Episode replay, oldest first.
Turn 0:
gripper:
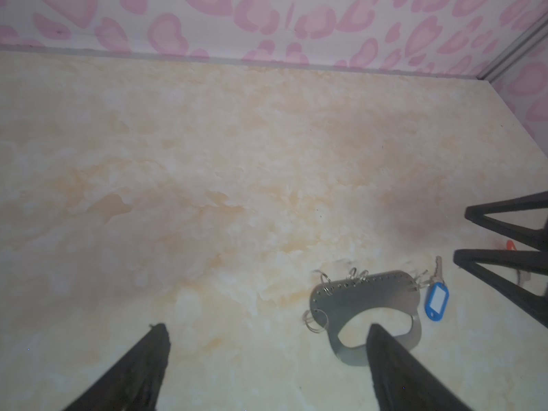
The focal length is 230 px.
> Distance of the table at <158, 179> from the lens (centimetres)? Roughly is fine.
about 27 centimeters
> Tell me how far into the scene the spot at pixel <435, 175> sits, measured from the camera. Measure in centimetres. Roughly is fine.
about 41 centimeters
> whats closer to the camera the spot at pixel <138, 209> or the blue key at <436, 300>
the spot at pixel <138, 209>
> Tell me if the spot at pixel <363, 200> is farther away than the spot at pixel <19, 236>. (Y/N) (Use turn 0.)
Y
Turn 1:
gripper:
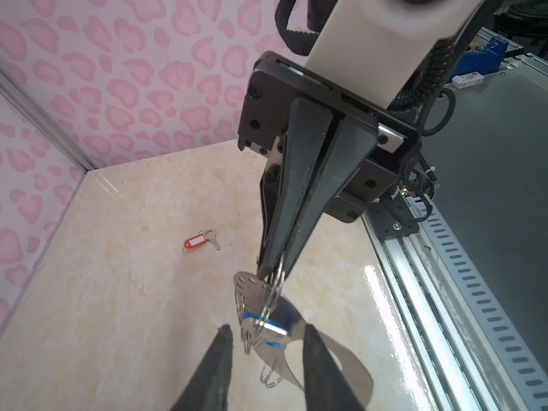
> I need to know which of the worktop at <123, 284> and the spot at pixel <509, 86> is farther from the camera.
the spot at pixel <509, 86>
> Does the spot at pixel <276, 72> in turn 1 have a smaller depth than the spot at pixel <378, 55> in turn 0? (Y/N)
Y
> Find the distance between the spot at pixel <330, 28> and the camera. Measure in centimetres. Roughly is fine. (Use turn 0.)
about 42 centimeters
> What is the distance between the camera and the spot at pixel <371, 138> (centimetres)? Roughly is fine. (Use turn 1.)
about 12 centimeters
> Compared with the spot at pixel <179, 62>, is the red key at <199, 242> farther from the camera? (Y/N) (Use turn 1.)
N
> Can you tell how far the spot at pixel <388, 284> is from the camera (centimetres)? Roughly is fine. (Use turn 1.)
about 38 centimeters
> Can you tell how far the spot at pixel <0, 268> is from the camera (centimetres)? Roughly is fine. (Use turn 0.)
about 19 centimeters
